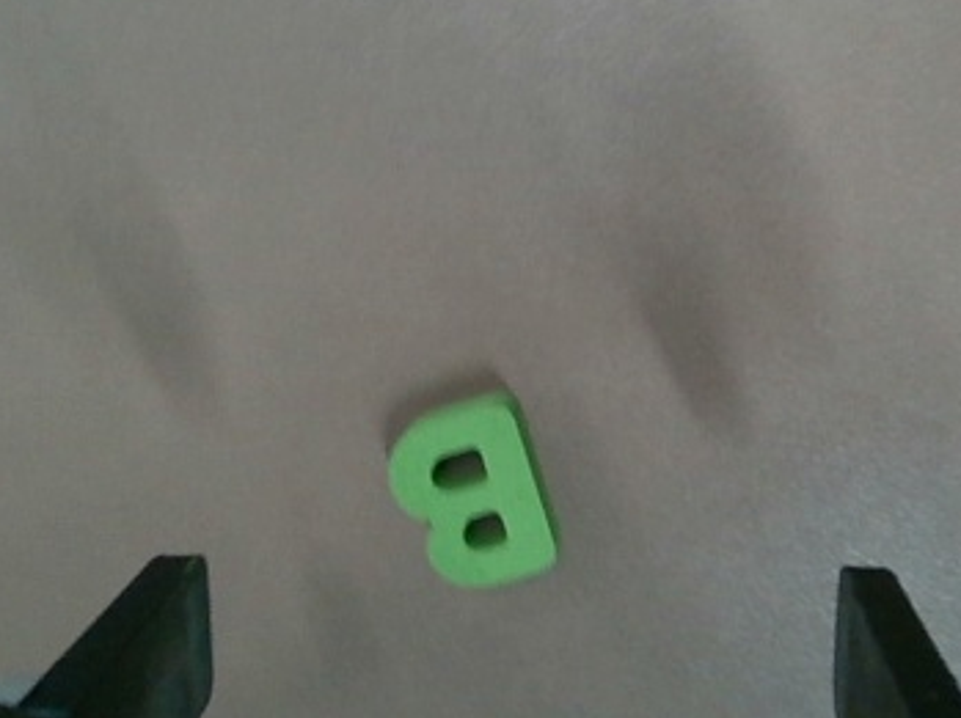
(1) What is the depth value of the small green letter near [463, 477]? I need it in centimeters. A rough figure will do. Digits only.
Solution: 19
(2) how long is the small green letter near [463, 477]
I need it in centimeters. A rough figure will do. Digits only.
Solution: 3
